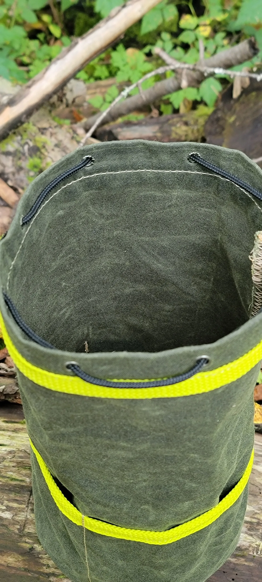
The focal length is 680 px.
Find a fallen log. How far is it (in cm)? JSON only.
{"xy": [176, 83], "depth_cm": 135.1}
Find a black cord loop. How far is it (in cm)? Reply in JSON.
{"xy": [53, 185], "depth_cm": 75.3}
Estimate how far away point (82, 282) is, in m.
0.837
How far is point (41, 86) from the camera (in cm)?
119.8
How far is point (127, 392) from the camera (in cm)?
65.1
